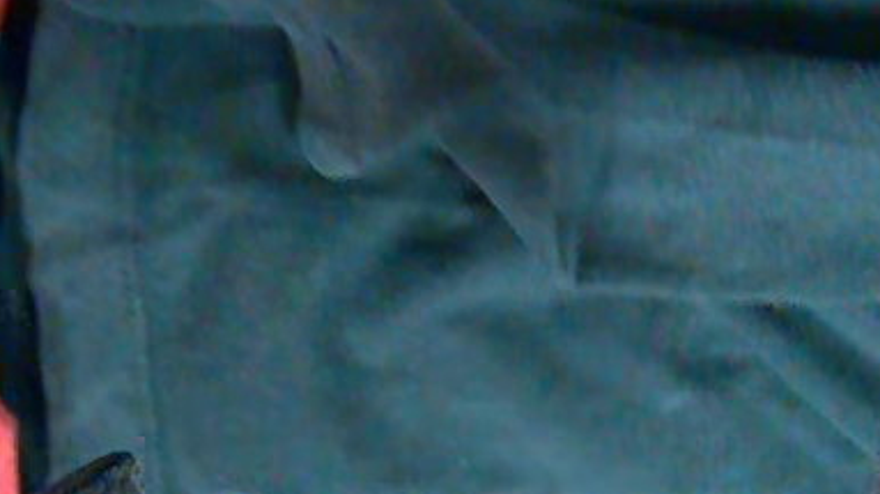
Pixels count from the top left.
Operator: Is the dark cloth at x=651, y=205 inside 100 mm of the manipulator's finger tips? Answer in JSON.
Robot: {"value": true}
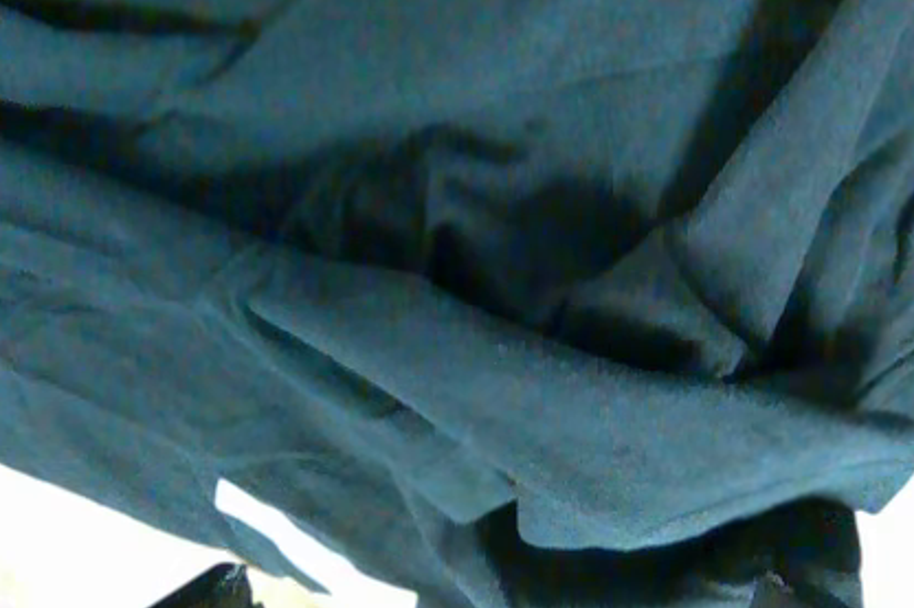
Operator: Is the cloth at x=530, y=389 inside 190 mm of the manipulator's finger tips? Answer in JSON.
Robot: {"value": true}
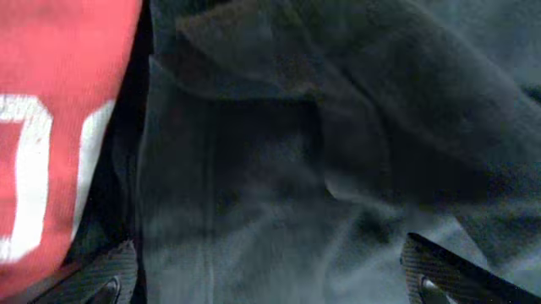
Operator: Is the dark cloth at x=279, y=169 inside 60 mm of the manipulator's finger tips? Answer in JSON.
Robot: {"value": true}
